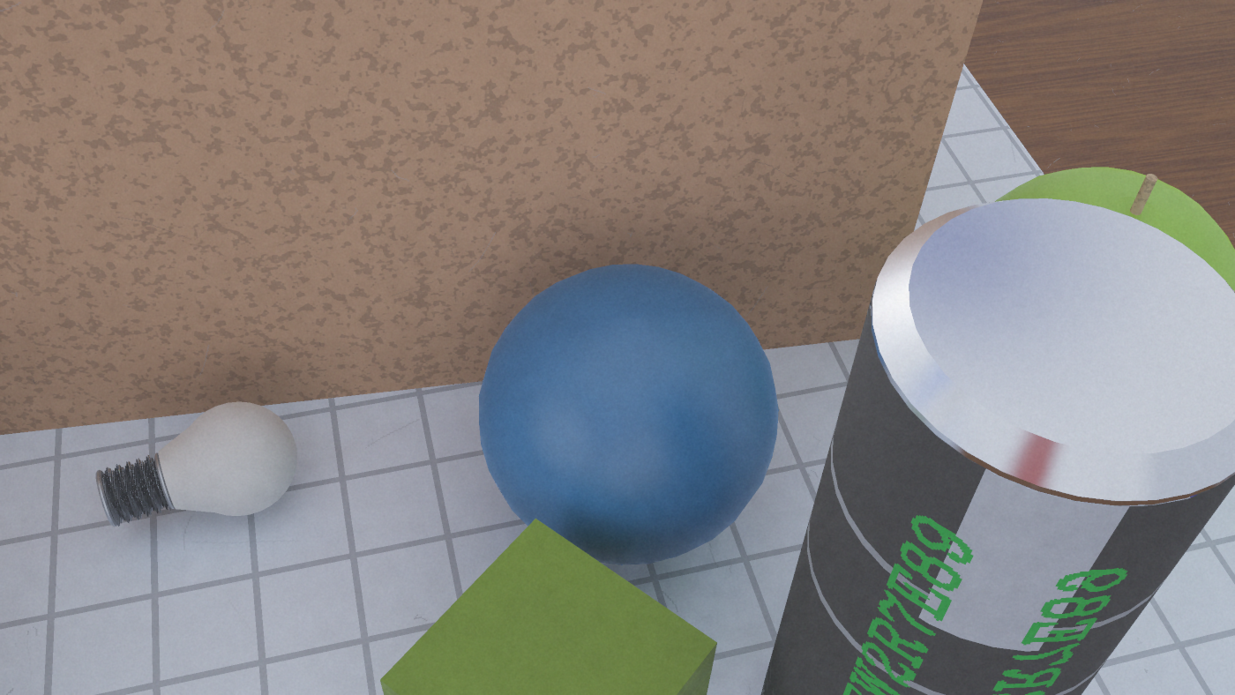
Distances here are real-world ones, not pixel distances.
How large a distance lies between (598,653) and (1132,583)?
0.098 metres

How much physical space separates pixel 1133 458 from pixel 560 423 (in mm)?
122

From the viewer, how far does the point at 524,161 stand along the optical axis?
0.268m

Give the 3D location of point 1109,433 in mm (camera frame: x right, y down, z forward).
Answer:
(59, 10, 147)

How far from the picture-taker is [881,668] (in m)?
0.192

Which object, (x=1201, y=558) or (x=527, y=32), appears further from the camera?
(x=1201, y=558)

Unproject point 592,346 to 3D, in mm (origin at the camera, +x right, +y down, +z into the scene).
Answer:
(-5, 0, 245)

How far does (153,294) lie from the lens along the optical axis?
0.278 meters

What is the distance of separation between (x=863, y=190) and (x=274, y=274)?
139 mm

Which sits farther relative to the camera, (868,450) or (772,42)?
(772,42)

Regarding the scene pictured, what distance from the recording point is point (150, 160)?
0.251 m

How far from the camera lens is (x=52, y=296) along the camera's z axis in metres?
0.274

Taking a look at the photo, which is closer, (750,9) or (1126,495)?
(1126,495)

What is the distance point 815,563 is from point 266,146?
140mm

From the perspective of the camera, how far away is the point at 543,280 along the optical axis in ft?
0.975

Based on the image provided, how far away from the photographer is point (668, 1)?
24.3cm

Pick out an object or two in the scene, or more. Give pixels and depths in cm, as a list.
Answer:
- bulb [207,467]: 27.4 cm

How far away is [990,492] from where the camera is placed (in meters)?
0.152
